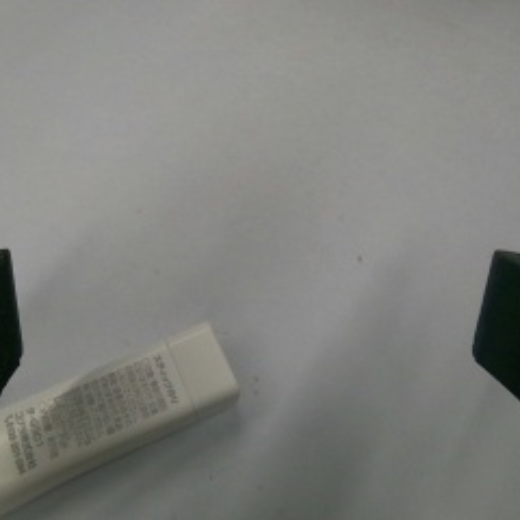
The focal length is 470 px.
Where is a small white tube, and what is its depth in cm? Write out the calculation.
Pixel: (102, 414)
Edges: (48, 391), (86, 469)
Size in the image = sqrt((86 - 48)^2 + (469 - 391)^2) = 87 px
True size: about 2.0 cm
Distance from the camera = focal length * true size / size in the image = 470 * 2.0 / 87 = 10.8 cm
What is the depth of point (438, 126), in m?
0.163
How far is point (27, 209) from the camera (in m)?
0.155
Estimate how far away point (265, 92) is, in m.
0.172
